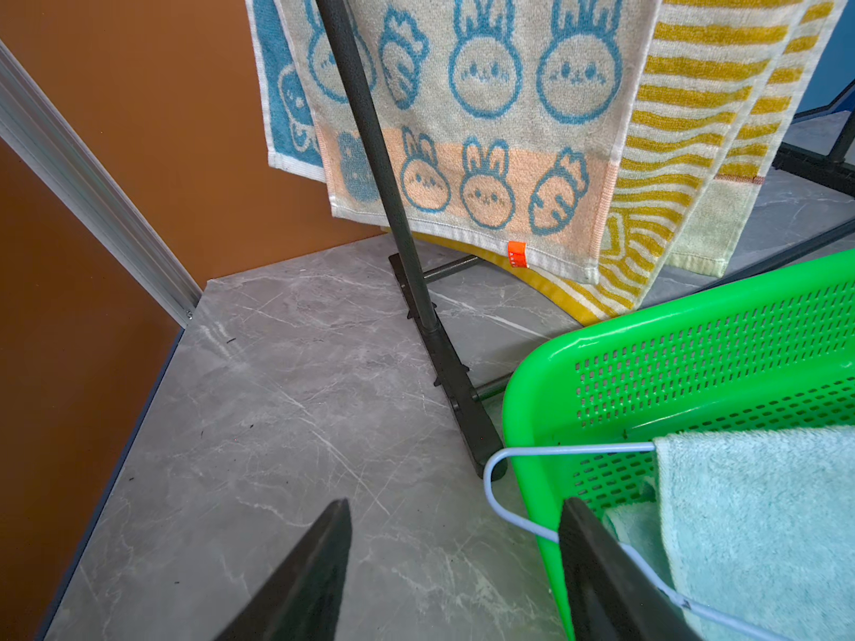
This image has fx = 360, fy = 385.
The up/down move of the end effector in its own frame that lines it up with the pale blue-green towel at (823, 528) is 103 mm down.
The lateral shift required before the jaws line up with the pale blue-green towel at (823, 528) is 204 mm right.
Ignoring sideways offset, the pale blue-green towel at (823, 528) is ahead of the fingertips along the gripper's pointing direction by 66 mm.
